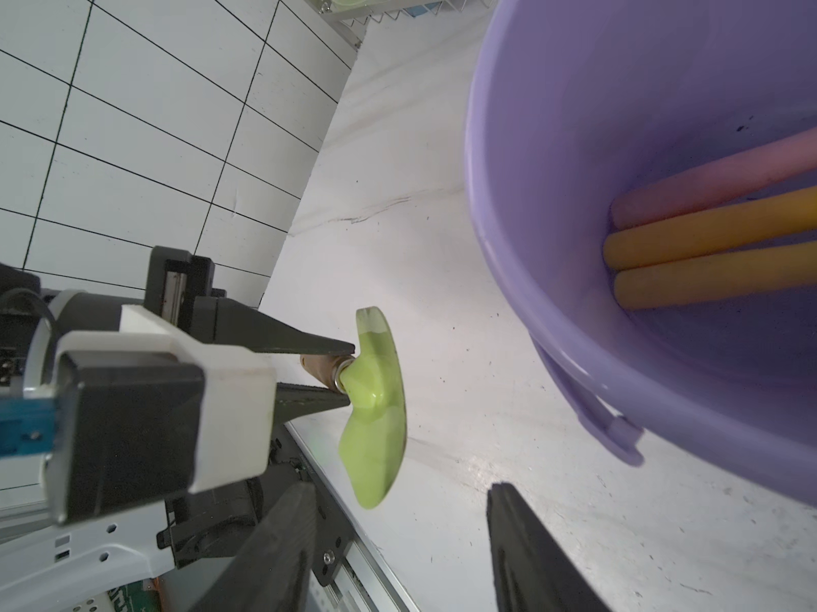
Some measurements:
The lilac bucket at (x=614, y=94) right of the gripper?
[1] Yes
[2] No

1

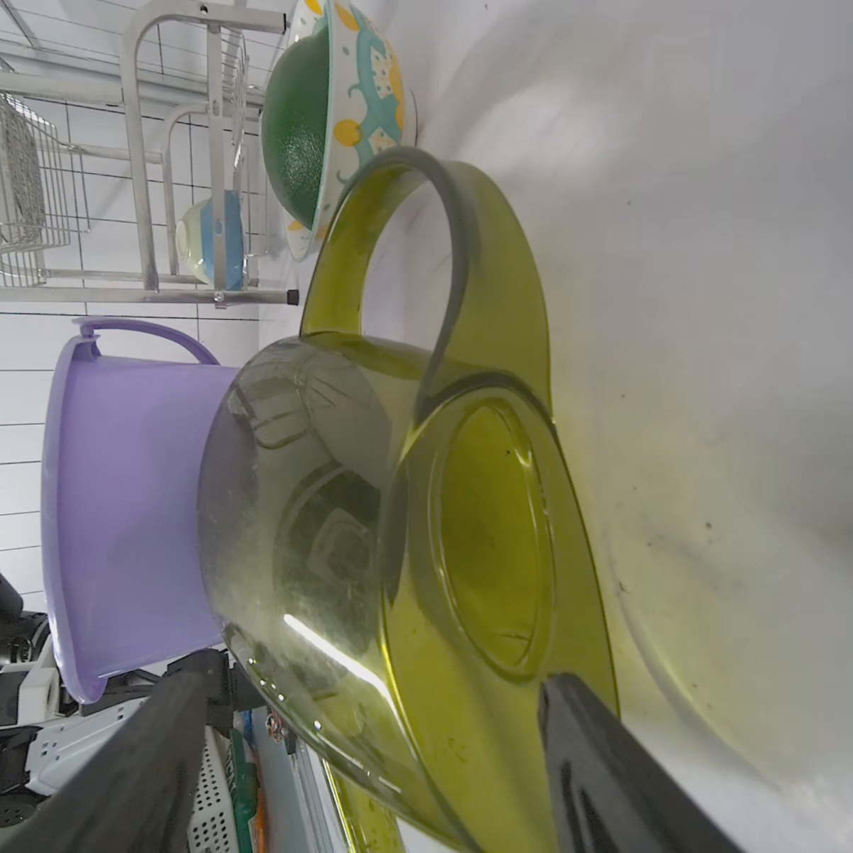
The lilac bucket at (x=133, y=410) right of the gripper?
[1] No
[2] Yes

1

